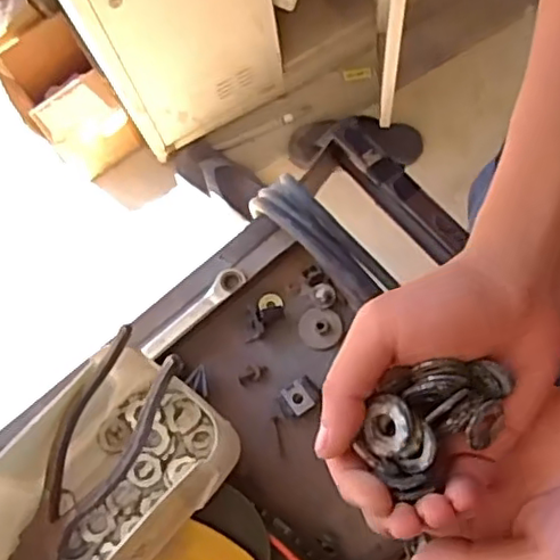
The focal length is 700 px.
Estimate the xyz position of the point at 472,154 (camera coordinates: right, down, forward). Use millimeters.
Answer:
(438, -283, 1586)

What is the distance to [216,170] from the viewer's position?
149.4cm

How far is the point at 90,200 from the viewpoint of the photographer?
1.592 meters

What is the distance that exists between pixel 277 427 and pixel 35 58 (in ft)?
4.003

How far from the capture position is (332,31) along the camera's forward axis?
1.547m

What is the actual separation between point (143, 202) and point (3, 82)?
1.150 ft

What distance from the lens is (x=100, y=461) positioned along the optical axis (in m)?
0.455

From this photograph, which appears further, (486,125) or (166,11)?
(486,125)

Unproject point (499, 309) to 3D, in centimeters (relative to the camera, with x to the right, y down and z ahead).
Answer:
(9.1, 1.2, 28.4)

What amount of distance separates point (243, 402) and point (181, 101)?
3.340 ft

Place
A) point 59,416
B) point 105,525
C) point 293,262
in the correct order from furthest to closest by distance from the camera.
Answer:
point 293,262 → point 105,525 → point 59,416

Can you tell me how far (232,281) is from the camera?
1.692ft

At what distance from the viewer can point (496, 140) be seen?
160.2 centimetres

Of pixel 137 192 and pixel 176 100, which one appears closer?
pixel 176 100

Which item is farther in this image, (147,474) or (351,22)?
(351,22)

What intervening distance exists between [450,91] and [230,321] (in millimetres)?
1274

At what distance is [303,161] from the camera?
59.48 inches

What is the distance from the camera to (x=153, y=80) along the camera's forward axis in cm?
130.8

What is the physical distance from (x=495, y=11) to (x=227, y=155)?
0.721 m

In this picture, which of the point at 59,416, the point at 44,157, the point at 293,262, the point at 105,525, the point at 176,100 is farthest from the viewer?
the point at 44,157

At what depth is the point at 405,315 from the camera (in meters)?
0.286

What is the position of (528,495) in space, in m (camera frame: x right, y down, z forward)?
(0.114, 0.099, 0.308)

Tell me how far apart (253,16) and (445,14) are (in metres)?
0.529
